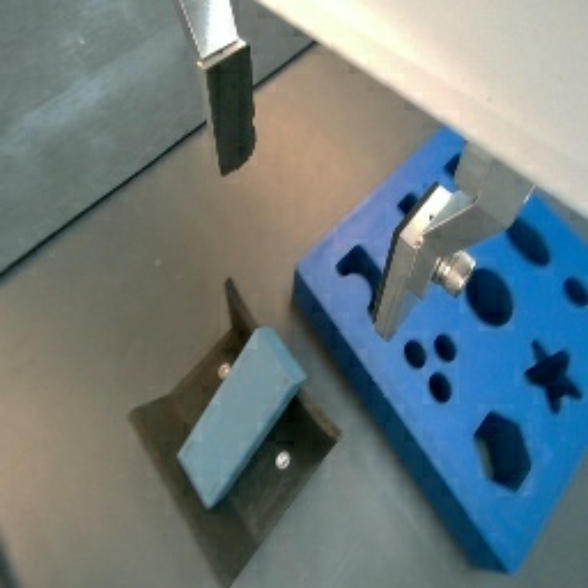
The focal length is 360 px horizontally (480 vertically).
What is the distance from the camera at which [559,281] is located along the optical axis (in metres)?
0.319

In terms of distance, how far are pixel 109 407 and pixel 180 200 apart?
172 millimetres

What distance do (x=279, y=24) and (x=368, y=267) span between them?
0.927ft

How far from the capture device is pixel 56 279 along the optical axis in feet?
1.139

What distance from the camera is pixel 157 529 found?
0.280 meters

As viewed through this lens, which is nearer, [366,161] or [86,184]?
[86,184]

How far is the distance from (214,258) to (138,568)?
0.210 metres

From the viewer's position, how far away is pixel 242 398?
9.91 inches

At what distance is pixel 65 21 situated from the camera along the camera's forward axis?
0.339 meters

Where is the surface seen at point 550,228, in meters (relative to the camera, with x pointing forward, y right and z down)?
(0.338, 0.251, -0.047)

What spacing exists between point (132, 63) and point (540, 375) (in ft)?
1.464

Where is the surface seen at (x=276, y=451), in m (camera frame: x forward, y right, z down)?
(0.298, -0.009, 0.098)

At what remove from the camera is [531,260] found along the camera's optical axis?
350 mm

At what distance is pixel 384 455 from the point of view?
30.8 cm

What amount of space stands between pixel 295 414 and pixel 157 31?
0.332m

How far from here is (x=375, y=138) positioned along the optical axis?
43.3cm

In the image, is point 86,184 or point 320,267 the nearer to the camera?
point 320,267

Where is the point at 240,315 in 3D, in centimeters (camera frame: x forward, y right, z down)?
(28.3, -3.7, 1.3)

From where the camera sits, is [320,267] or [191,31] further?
[320,267]

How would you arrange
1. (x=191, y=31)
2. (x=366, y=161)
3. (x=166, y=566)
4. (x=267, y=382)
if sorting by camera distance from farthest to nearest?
1. (x=366, y=161)
2. (x=166, y=566)
3. (x=267, y=382)
4. (x=191, y=31)

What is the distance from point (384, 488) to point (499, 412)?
101mm

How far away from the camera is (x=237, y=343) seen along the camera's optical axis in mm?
328

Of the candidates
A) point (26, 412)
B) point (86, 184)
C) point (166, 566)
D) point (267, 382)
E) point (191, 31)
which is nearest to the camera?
point (191, 31)
